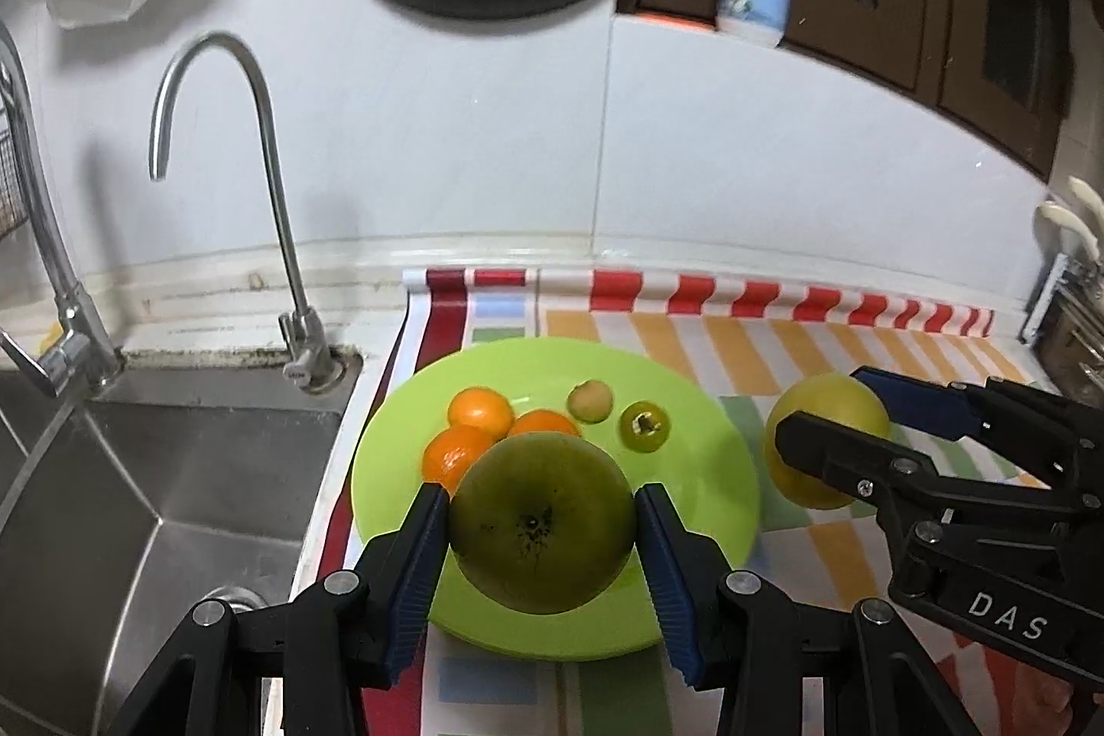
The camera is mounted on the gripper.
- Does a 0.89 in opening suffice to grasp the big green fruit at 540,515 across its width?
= no
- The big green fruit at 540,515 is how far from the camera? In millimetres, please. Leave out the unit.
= 106
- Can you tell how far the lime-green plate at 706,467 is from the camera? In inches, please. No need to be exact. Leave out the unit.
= 10
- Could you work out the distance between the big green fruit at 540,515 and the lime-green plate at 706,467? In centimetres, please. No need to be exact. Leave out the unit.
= 18
